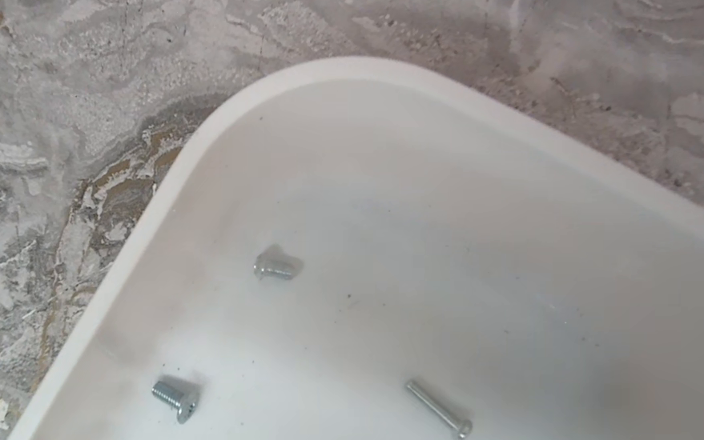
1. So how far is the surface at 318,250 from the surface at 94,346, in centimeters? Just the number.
9.2
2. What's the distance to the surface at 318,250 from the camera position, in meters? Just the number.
0.202
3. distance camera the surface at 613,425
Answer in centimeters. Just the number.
20.3
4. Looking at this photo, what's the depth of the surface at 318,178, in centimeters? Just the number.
20.2
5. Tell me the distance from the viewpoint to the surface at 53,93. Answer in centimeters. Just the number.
20.4
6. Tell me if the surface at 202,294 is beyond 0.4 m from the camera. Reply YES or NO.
NO
